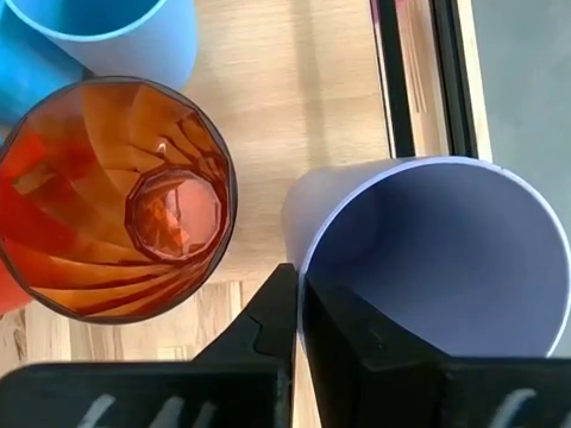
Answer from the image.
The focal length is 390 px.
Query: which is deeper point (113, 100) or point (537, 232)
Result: point (113, 100)
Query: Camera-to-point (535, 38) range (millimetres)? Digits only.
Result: 1375
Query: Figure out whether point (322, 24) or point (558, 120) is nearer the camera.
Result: point (322, 24)
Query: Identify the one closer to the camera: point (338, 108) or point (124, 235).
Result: point (124, 235)
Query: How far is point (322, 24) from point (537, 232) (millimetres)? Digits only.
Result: 209
